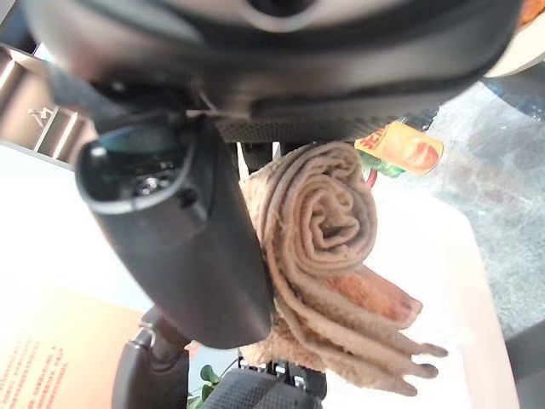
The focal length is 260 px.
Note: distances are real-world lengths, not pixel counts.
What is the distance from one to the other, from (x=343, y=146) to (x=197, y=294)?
6.8 centimetres

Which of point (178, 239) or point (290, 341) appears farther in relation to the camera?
point (290, 341)

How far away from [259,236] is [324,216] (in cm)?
2.4

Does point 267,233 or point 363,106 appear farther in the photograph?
point 267,233

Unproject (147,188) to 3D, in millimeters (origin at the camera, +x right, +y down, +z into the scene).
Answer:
(-26, -5, 55)

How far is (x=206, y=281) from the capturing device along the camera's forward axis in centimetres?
7.0

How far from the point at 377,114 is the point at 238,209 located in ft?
0.134

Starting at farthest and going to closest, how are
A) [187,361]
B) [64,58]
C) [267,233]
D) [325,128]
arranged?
[187,361] → [267,233] → [325,128] → [64,58]

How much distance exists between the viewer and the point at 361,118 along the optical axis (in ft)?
0.201

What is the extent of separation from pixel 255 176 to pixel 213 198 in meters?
0.045

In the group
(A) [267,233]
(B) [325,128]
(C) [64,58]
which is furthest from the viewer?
(A) [267,233]

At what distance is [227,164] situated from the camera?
2.55 inches

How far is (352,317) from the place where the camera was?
10.6 cm

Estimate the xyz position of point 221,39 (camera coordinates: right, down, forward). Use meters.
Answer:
(-0.008, -0.028, 0.043)

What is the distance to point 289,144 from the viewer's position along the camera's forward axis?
0.090 meters

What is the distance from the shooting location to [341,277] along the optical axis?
10.3 cm

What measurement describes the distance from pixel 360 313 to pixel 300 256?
0.132ft

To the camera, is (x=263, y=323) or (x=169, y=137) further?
(x=263, y=323)

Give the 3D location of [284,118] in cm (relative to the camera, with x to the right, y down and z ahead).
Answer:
(0.3, -2.2, 6.2)

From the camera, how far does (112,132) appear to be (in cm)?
5.3

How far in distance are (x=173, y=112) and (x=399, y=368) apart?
132 mm

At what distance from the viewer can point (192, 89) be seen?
0.052 meters

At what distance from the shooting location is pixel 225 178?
0.208 feet
